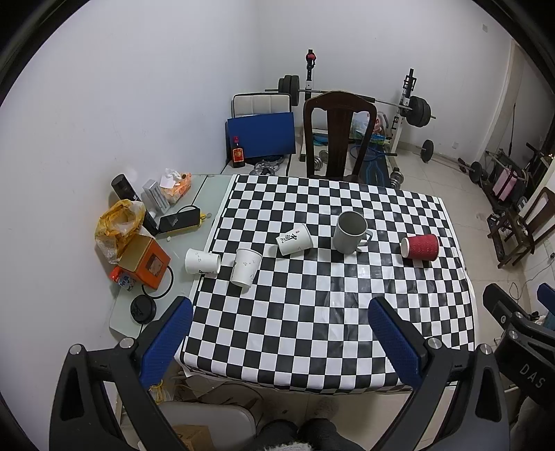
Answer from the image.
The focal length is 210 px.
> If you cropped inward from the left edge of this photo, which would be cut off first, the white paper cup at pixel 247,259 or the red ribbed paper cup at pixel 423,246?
the white paper cup
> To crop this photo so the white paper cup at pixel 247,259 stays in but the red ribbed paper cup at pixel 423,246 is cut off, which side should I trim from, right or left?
right
